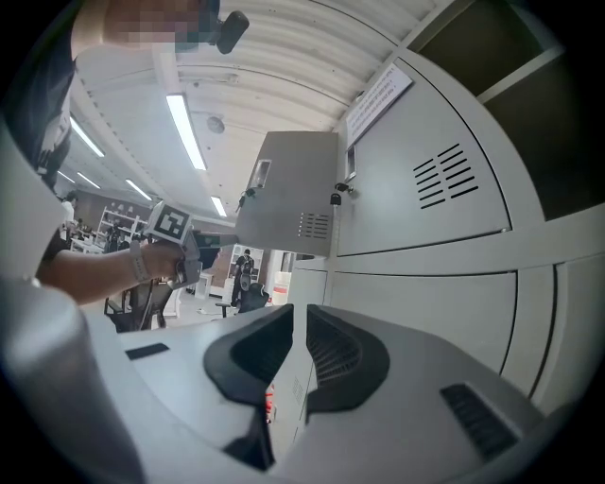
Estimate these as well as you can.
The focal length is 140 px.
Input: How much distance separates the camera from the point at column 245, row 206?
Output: 14.5 inches
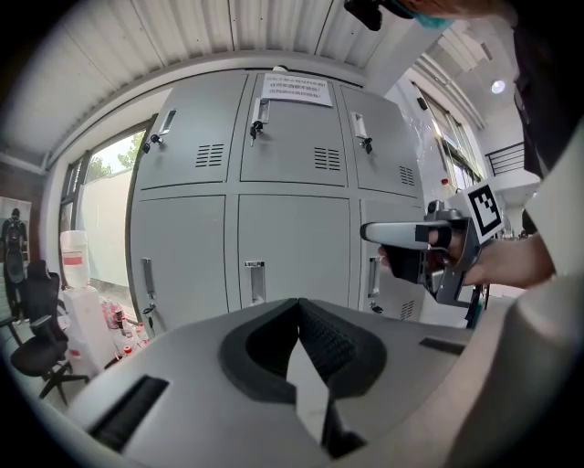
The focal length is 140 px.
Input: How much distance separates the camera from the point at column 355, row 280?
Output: 12.7 inches
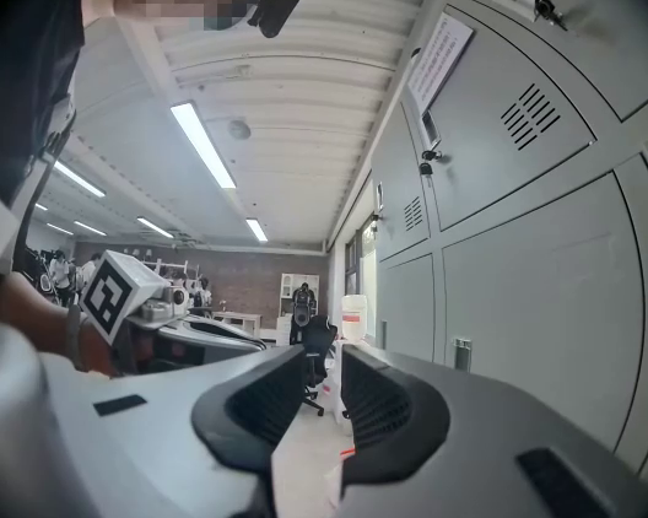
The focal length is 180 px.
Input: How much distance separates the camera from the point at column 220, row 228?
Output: 166.8 inches
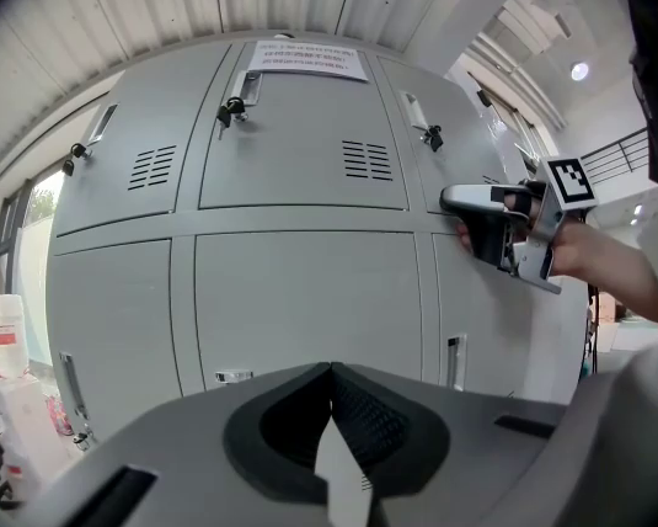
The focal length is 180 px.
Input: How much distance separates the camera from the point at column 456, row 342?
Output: 8.8 inches
